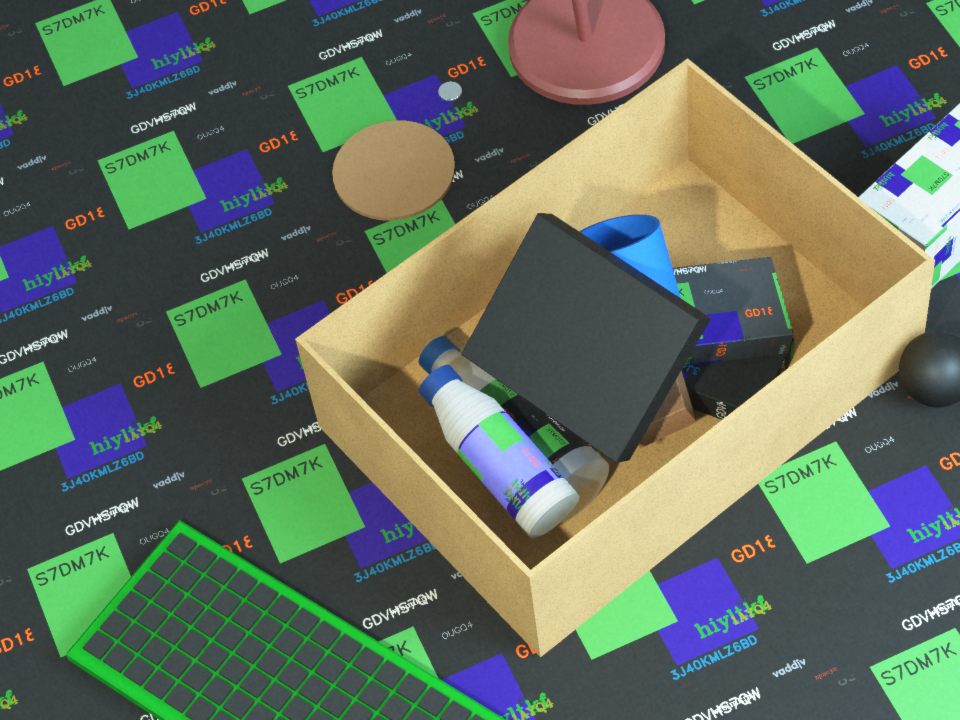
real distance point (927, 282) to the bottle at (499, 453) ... 0.34 metres
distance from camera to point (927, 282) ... 1.64 metres
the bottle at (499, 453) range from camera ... 1.59 metres
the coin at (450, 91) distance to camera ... 1.90 metres
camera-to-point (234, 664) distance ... 1.61 metres
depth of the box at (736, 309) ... 1.68 metres
